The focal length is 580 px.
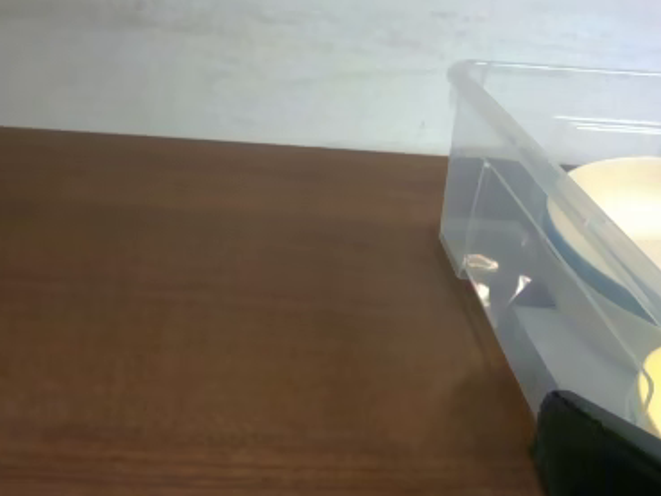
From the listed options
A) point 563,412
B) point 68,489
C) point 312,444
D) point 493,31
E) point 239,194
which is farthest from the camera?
point 493,31

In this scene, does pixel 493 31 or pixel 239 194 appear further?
pixel 493 31

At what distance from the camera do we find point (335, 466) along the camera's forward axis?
0.293m

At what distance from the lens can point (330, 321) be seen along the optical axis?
38.6 centimetres

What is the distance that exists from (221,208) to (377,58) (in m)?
0.227

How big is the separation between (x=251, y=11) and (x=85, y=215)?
25.5 centimetres

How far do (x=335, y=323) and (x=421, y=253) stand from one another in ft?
0.380

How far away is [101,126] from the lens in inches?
23.48

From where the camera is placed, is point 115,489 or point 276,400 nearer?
point 115,489

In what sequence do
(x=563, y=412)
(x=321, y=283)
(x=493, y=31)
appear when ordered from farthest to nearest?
1. (x=493, y=31)
2. (x=321, y=283)
3. (x=563, y=412)

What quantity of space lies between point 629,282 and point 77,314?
0.302 meters

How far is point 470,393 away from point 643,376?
110 millimetres

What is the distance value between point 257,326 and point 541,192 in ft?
0.606

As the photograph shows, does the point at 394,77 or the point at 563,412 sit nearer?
the point at 563,412

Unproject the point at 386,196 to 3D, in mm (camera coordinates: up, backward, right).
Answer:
(48, -544, 49)

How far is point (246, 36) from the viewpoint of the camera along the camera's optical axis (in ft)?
1.834

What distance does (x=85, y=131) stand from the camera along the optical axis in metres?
0.597

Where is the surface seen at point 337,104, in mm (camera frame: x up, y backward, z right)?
(149, -603, 6)

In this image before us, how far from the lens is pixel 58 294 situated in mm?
371

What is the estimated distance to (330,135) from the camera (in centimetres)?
62.0

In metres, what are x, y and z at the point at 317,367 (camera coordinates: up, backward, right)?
(-0.070, -0.348, -0.008)

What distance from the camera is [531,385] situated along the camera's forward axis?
0.352 meters

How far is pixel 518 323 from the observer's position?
1.240ft
